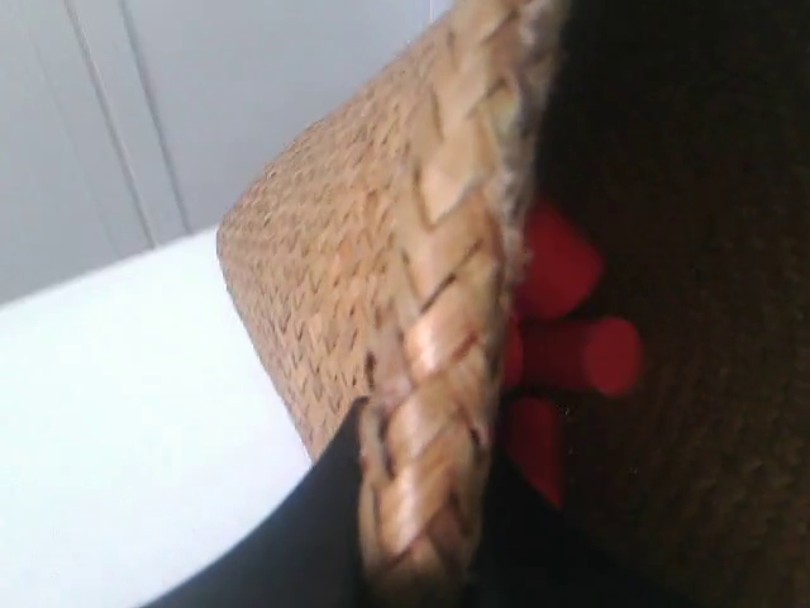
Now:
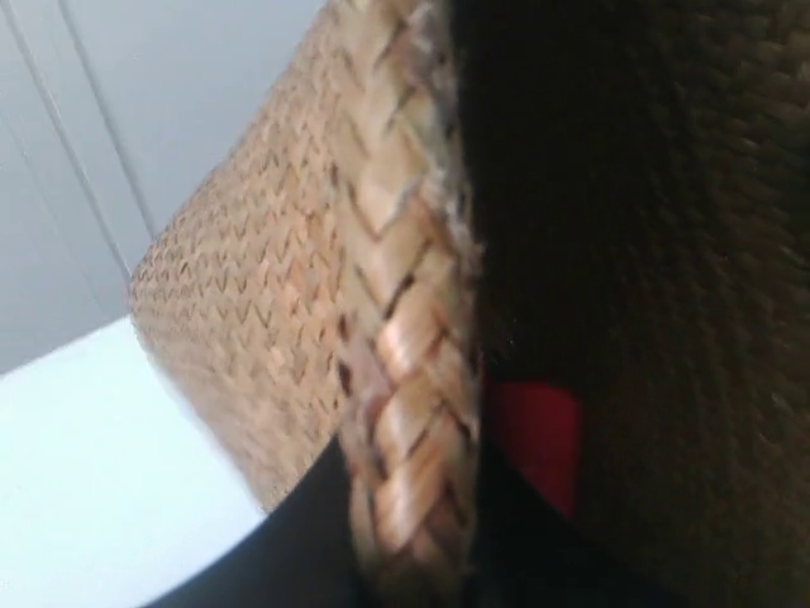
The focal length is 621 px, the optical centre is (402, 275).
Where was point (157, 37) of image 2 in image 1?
out of view
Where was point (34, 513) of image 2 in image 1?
[52, 435]
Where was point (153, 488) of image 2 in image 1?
[173, 421]
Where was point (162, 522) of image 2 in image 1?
[180, 455]
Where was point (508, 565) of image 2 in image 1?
on the gripper
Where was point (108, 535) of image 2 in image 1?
[125, 463]
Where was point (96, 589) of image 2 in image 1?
[111, 515]
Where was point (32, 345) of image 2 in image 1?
[57, 268]
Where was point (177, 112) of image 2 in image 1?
[222, 42]
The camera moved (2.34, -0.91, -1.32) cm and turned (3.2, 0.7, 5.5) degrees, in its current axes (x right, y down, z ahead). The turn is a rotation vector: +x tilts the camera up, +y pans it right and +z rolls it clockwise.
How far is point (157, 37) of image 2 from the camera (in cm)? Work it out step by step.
Match in image 1: out of view, so can't triangulate
Depth by eye: about 56.4 cm
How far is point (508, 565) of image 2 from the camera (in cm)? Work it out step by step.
Match in image 1: it moves with the camera, so can't triangulate
Depth by eye: about 6.6 cm
